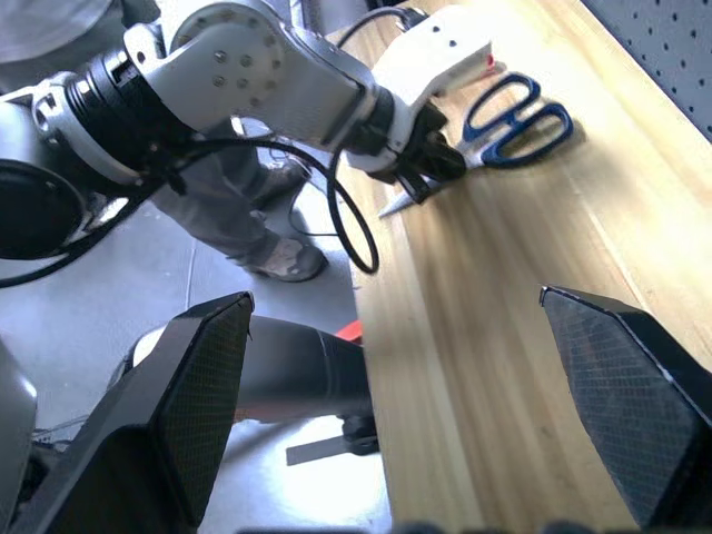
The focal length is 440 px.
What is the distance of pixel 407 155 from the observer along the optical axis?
30.4cm

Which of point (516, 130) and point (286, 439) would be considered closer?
point (516, 130)

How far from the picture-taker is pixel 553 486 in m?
0.254

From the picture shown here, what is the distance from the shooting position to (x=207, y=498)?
7.4 cm

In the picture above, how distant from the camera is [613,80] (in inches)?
14.51

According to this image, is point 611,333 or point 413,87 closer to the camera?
point 611,333

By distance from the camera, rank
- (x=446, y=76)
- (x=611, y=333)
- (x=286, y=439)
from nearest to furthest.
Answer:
(x=611, y=333) < (x=446, y=76) < (x=286, y=439)

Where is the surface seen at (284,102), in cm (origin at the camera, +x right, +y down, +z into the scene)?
(-3.7, -9.2, 24.5)

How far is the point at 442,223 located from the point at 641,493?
0.306 metres

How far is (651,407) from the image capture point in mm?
66

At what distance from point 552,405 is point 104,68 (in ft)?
1.042

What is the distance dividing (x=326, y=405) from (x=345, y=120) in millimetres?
293

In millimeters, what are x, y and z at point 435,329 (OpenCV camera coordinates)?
(63, 47, 323)

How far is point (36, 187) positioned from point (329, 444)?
34.40 inches

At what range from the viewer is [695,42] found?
29.6 cm

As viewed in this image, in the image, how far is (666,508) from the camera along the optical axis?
6.5 cm

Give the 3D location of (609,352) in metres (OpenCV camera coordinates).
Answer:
(0.046, 0.015, 0.077)

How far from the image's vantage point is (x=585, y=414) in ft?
0.282

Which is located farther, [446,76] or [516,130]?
[516,130]

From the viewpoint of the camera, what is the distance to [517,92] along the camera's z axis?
40.3 cm

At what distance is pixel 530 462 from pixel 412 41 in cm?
28.0

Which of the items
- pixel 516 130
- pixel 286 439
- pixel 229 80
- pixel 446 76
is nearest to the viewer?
pixel 229 80

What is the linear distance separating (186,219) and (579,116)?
772 mm
